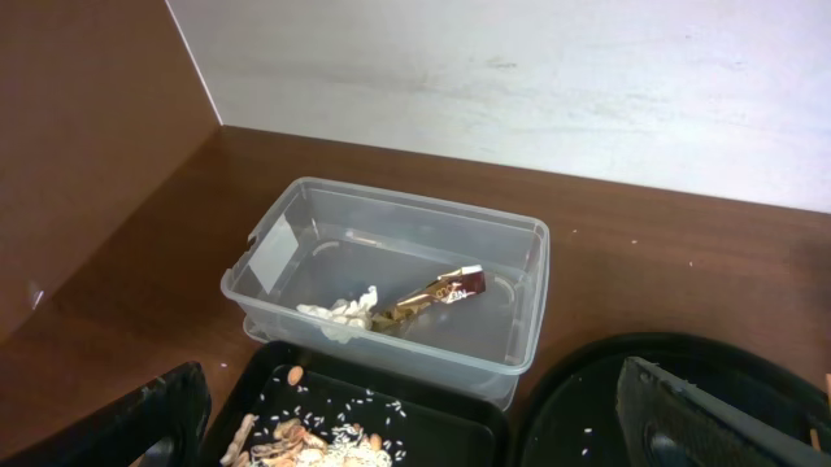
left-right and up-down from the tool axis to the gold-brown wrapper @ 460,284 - right 5.2 cm; down 20.1 cm
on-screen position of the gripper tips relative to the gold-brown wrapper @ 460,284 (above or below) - below
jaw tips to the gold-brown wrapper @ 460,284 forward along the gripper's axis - 35.2 cm
